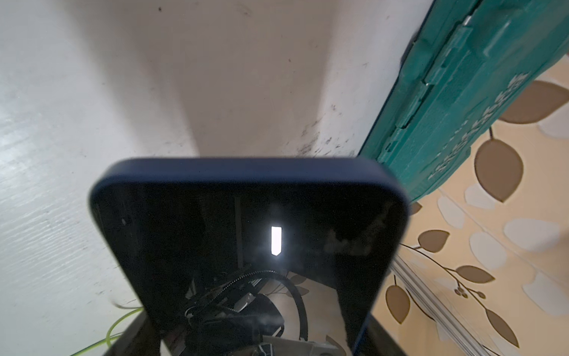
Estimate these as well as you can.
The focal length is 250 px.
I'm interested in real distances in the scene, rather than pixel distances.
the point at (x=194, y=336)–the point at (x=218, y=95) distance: 100 mm
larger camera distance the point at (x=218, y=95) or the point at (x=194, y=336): the point at (x=218, y=95)
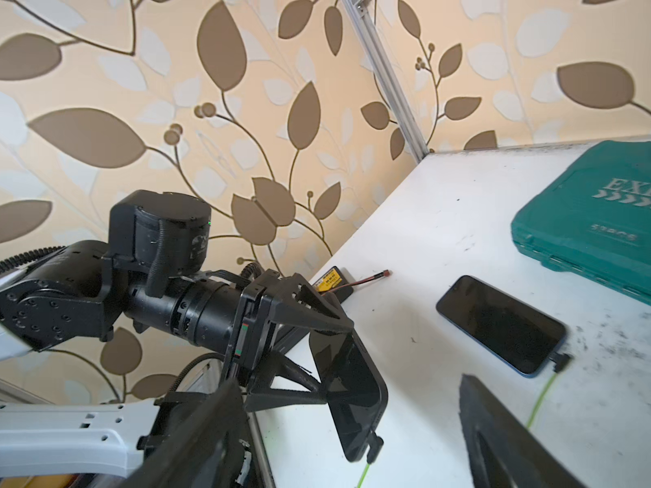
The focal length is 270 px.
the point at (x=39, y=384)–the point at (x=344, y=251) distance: 675 mm
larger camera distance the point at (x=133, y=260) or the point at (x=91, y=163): the point at (x=91, y=163)
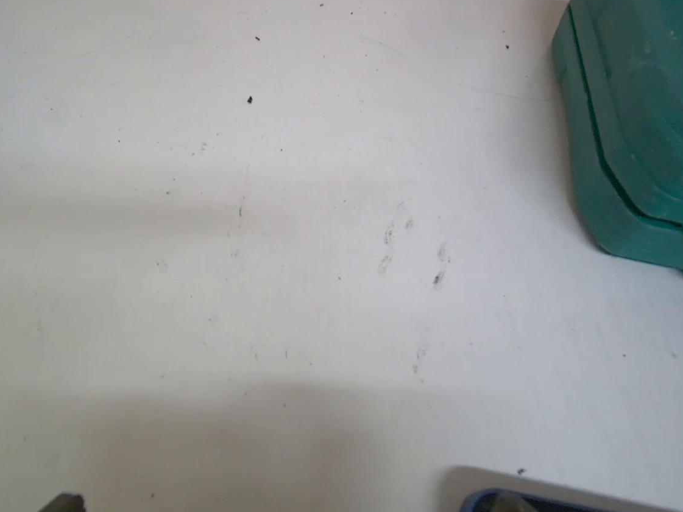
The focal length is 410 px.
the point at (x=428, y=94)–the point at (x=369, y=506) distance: 218 mm
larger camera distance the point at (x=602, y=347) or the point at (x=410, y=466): the point at (x=602, y=347)
